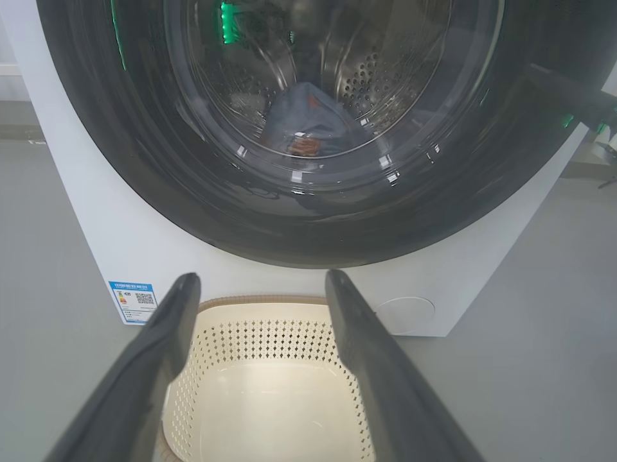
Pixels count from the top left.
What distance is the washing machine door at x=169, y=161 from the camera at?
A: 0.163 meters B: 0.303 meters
B
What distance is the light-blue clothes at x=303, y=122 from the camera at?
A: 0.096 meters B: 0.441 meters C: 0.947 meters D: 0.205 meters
B
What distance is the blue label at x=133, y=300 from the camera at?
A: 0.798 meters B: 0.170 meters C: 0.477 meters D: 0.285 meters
C
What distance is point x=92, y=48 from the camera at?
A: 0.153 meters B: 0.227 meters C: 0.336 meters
B
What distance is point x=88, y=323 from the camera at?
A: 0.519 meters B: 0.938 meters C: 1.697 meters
A
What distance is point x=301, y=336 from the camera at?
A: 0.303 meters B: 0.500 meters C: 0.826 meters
B
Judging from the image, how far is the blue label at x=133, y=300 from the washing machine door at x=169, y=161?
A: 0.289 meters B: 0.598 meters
A
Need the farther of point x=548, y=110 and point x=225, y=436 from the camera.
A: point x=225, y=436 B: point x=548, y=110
A
